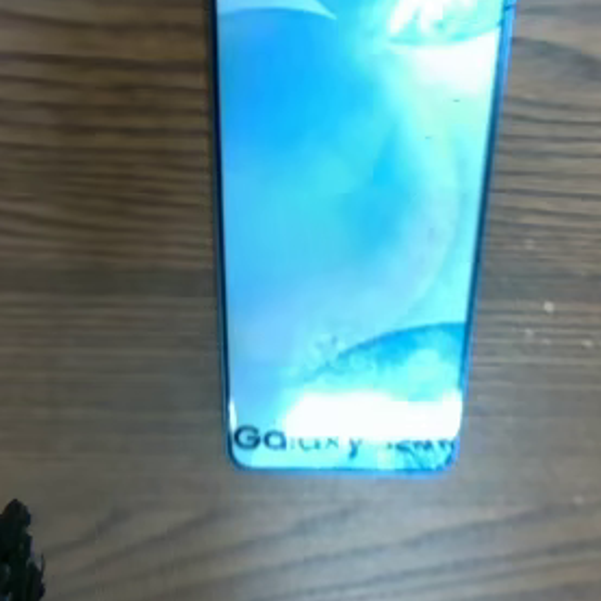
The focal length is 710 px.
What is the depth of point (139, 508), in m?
0.25
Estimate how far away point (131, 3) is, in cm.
18.0
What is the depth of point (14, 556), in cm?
9.1
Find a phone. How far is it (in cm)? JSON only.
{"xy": [361, 27], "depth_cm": 17.8}
